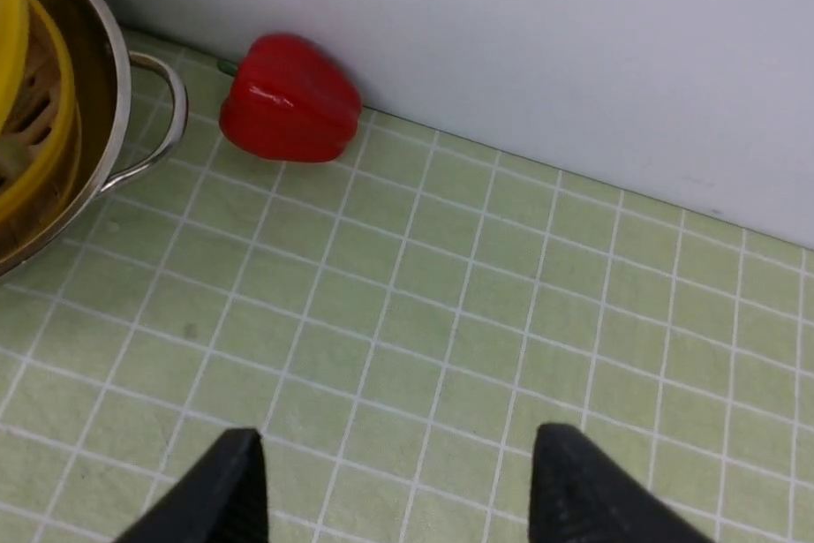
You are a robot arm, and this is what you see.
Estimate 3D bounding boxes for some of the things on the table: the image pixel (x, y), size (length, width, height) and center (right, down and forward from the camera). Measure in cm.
- red bell pepper: [287, 100], [8.1, 6.7, 7.0], [-7.5, -10.5, 53.2] cm

